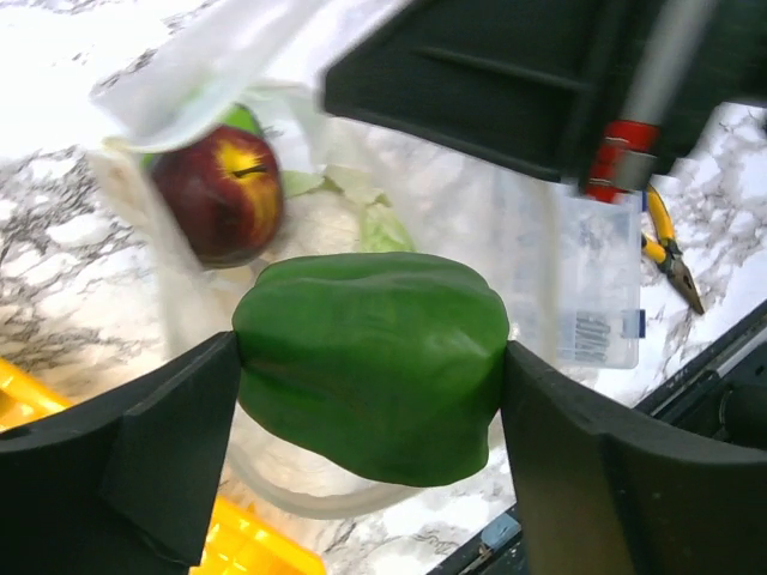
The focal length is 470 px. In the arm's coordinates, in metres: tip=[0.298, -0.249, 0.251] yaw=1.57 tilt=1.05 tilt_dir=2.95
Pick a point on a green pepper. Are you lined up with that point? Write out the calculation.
Green pepper: pixel (369, 361)
Where the gripper would land, going straight down: (366, 352)
Offset right in the image ≈ -0.007 m
Offset up in the image ≈ -0.003 m
Image right, in the arm's axes = (cos(yaw), sin(yaw)) = (cos(1.57), sin(1.57)) = (0.001, 1.000)
Image up, in the arm's axes = (-sin(yaw), cos(yaw)) = (-1.000, 0.001)
Move = offset right × image right + offset up × image up = -0.007 × (0.001, 1.000) + (-0.003) × (-1.000, 0.001) = (0.003, -0.007) m
Target = tip + move = (0.298, -0.249) + (0.003, -0.007) = (0.301, -0.256) m
Distance to move = √(0.003² + (-0.007)²) = 0.008 m
Lined up (within 0.02 m)? 0.008 < 0.02, so yes
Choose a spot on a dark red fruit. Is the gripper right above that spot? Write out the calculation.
Dark red fruit: pixel (218, 193)
Where the gripper would land, going straight down: (366, 352)
Offset right in the image ≈ -0.052 m
Offset up in the image ≈ 0.077 m
Image right, in the arm's axes = (cos(yaw), sin(yaw)) = (cos(1.57), sin(1.57)) = (0.001, 1.000)
Image up, in the arm's axes = (-sin(yaw), cos(yaw)) = (-1.000, 0.001)
Move = offset right × image right + offset up × image up = -0.052 × (0.001, 1.000) + 0.077 × (-1.000, 0.001) = (-0.077, -0.052) m
Target = tip + move = (0.298, -0.249) + (-0.077, -0.052) = (0.221, -0.301) m
Distance to move = √((-0.077)² + (-0.052)²) = 0.093 m
Lined up (within 0.02 m)? 0.093 ≥ 0.02, so no
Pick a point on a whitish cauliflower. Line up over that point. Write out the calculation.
Whitish cauliflower: pixel (325, 216)
Where the gripper would land, going straight down: (366, 352)
Offset right in the image ≈ 0.025 m (measured parallel to the ground, though from here the point appears left of the landing spot)
Offset up in the image ≈ 0.115 m
Image right, in the arm's axes = (cos(yaw), sin(yaw)) = (cos(1.57), sin(1.57)) = (0.001, 1.000)
Image up, in the arm's axes = (-sin(yaw), cos(yaw)) = (-1.000, 0.001)
Move = offset right × image right + offset up × image up = 0.025 × (0.001, 1.000) + 0.115 × (-1.000, 0.001) = (-0.115, 0.025) m
Target = tip + move = (0.298, -0.249) + (-0.115, 0.025) = (0.183, -0.224) m
Distance to move = √((-0.115)² + 0.025²) = 0.118 m
Lined up before the move (within 0.02 m)? 0.118 ≥ 0.02, so no
